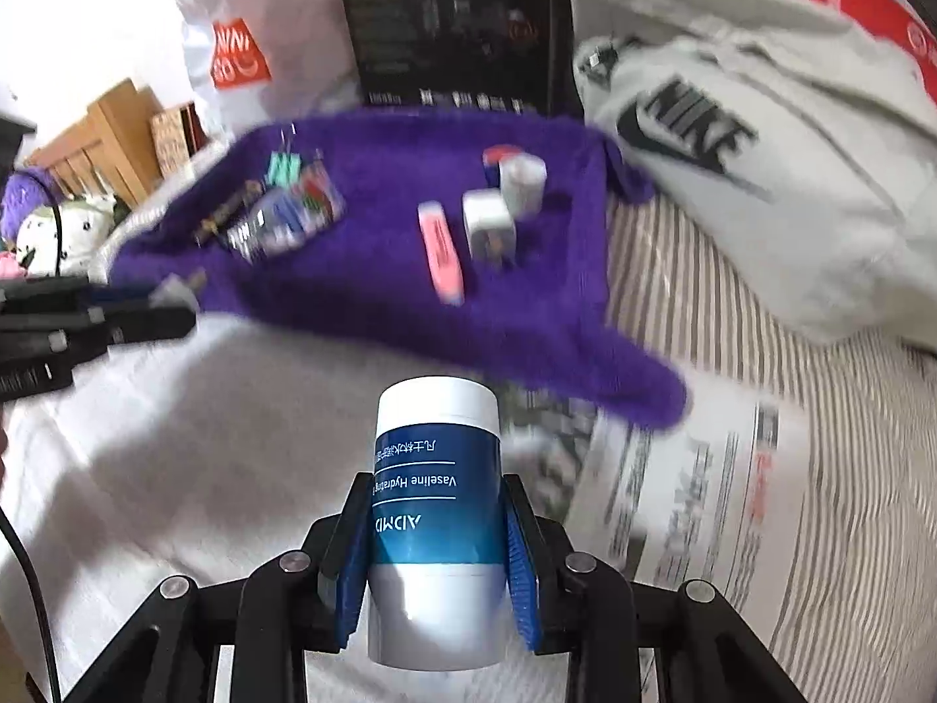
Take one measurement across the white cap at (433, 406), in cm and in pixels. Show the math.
Real size ≈ 3.4 cm
Edge pixels: (378, 407), (497, 406)
Apparent size = √((497 − 378)² + (407 − 406)²) = 119 px
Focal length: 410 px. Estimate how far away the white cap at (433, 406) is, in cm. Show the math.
Distance = focal length × real size ÷ apparent size = 410 × 3.4 ÷ 119 = 11.7 cm
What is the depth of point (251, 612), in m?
0.060
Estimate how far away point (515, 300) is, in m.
0.208
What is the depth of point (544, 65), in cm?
27.5
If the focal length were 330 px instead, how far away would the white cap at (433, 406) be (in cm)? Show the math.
Distance = focal length × real size ÷ apparent size = 330 × 3.4 ÷ 119 = 9.4 cm
